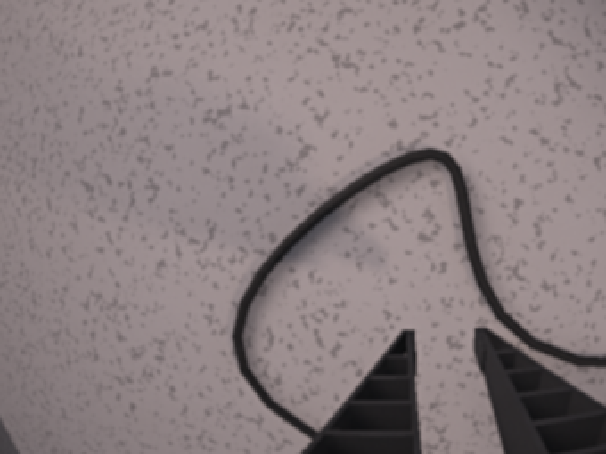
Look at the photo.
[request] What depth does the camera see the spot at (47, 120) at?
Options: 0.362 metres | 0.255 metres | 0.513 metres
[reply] 0.255 metres
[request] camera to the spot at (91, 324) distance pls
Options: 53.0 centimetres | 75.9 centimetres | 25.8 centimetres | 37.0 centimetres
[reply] 25.8 centimetres
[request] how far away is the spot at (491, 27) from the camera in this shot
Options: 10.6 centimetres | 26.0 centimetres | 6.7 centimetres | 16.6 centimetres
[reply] 16.6 centimetres
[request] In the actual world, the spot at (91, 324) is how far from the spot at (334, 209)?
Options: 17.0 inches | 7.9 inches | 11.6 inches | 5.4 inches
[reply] 7.9 inches
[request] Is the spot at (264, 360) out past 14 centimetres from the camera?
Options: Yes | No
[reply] Yes
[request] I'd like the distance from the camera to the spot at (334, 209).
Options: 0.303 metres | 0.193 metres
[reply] 0.193 metres
